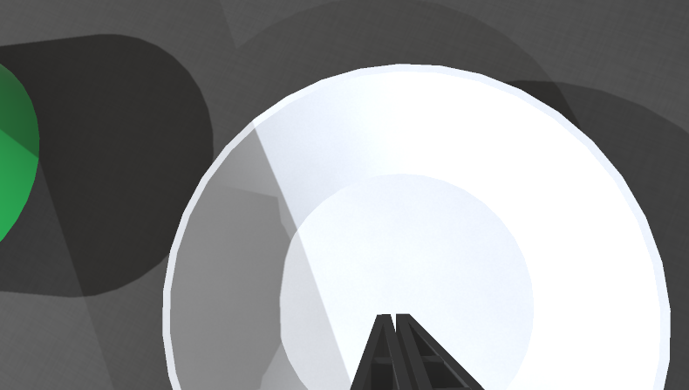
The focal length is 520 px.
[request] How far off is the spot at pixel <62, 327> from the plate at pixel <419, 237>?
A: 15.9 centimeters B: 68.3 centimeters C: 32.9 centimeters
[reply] A
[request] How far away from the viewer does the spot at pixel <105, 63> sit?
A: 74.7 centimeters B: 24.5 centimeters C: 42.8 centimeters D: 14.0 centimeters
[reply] B
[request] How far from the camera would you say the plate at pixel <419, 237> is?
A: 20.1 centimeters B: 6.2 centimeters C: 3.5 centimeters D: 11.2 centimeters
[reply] A
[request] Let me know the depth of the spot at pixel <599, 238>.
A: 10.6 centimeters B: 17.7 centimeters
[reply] B
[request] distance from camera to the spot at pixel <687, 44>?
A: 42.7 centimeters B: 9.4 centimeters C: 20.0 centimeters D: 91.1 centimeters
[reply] C
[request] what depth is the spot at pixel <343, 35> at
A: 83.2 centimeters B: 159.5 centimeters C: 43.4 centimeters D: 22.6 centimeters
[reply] D
